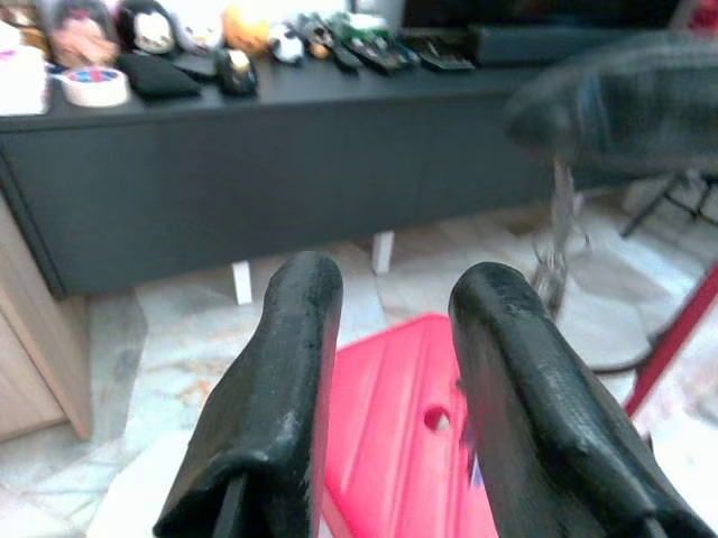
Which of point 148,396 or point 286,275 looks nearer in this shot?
point 286,275

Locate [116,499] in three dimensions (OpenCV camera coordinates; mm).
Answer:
(-448, 414, 819)

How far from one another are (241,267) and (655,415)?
0.907 m

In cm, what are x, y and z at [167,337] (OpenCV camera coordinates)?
(-48.1, 16.5, 111.5)

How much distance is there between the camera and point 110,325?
112.8 cm

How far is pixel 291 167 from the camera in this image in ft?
3.023

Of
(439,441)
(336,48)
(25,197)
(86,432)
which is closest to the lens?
(439,441)

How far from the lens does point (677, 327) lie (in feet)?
1.778

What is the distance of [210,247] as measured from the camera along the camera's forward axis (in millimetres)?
950

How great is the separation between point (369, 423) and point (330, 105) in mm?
629

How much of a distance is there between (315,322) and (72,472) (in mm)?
1011

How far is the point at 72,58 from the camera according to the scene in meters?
0.830

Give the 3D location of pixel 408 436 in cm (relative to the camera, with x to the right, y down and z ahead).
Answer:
(4.7, 17.0, 46.5)

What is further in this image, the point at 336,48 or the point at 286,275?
the point at 336,48

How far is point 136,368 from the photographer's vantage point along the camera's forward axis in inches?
40.89

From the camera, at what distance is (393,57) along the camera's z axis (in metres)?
1.066

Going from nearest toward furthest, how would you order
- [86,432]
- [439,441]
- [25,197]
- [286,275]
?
[286,275] < [439,441] < [25,197] < [86,432]

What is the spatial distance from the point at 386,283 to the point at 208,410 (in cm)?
128.5

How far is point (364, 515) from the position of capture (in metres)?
0.401

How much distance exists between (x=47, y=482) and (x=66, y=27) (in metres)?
0.832

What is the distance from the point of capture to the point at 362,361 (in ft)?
1.750

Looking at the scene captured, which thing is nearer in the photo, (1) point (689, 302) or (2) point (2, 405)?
(1) point (689, 302)

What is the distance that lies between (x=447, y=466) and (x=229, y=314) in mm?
874
